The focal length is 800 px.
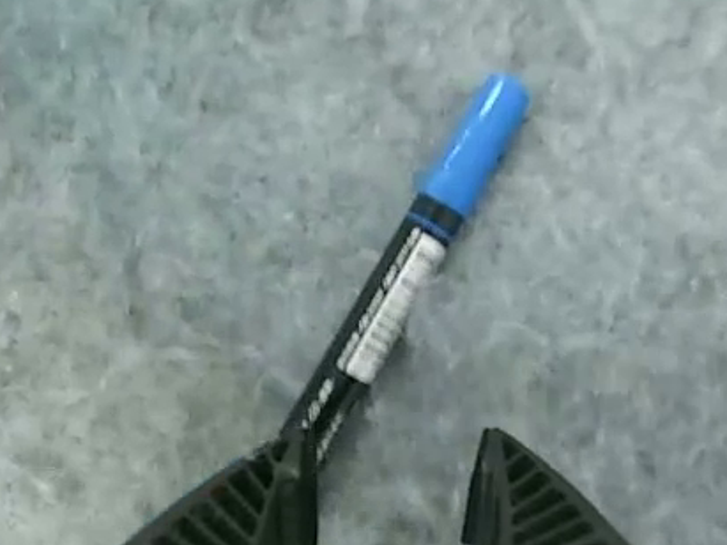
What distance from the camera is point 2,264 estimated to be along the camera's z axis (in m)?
0.169

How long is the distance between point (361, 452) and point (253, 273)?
0.041 meters

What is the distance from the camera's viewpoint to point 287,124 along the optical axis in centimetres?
16.1

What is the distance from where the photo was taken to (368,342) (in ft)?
0.480

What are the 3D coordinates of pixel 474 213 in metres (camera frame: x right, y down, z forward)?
(0.021, -0.011, 0.153)

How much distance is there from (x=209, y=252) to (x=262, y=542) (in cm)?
7.0

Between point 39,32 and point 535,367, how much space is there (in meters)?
0.123

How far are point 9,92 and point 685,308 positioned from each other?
142 mm

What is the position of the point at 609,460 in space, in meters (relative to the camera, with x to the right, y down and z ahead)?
(0.045, 0.035, 0.144)

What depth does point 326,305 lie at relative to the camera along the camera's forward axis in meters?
0.156

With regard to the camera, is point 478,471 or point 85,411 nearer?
point 478,471

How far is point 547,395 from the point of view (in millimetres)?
147

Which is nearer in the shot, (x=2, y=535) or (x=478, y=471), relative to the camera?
(x=478, y=471)

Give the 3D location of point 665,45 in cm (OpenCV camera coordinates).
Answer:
(5.6, -4.2, 15.1)

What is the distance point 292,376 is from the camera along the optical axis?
156 mm

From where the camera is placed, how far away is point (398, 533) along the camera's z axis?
0.489 feet

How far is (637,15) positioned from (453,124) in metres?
0.039

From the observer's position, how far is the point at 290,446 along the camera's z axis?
0.407ft

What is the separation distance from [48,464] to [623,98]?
13.5 cm

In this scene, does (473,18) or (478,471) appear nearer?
(478,471)

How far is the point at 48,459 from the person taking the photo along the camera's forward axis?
6.42 inches
